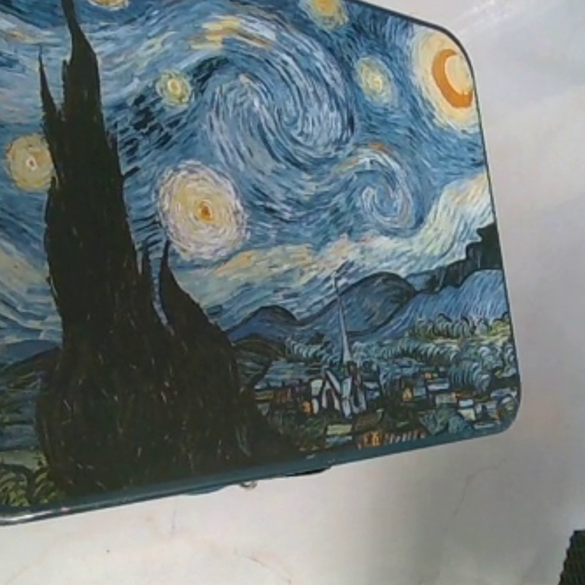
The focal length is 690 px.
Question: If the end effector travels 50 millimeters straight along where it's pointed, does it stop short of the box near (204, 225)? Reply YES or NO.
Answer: YES

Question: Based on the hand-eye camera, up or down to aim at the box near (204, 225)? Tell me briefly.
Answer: Up, in the image.

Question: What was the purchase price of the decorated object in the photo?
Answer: The purchase price cannot be determined from the photo.

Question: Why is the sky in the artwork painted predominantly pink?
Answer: The sky in the artwork is not pink; it is painted predominantly blue.

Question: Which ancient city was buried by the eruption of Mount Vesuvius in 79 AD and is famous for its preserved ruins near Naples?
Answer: Pompeii

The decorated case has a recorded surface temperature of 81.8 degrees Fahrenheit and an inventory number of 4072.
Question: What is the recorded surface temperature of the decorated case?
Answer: 81.8 degrees Fahrenheit

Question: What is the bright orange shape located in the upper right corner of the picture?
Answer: A painted crescent moon

